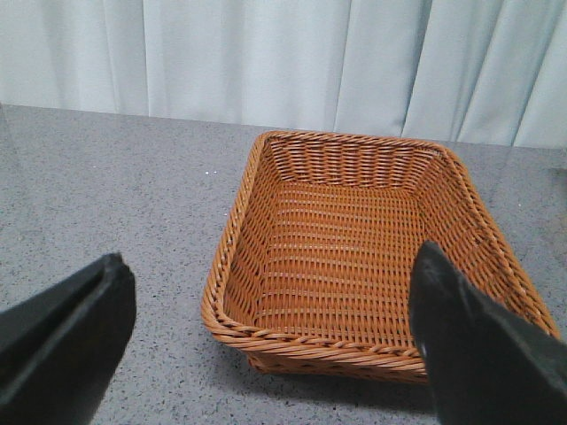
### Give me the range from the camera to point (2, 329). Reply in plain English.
Around 7cm.

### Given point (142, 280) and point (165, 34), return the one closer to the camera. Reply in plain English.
Looks like point (142, 280).

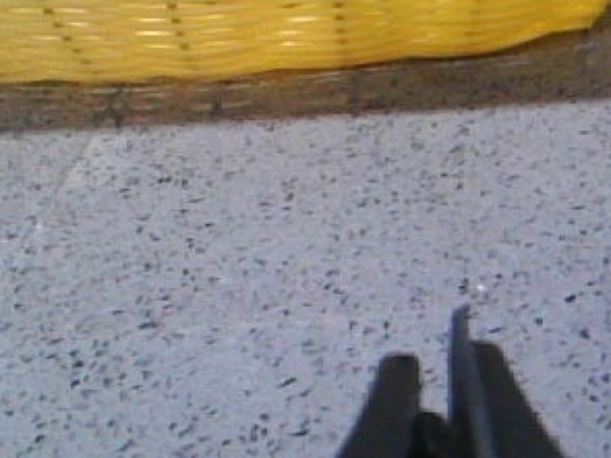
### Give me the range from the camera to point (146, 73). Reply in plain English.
Around 33cm.

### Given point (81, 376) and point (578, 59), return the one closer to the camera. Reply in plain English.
Looks like point (81, 376).

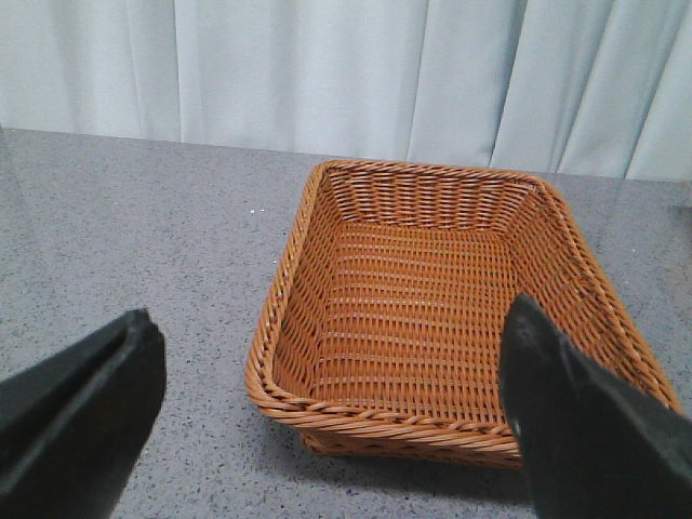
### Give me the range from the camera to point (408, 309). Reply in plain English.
Around 44cm.

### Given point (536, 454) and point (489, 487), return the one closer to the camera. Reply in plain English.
Looks like point (536, 454).

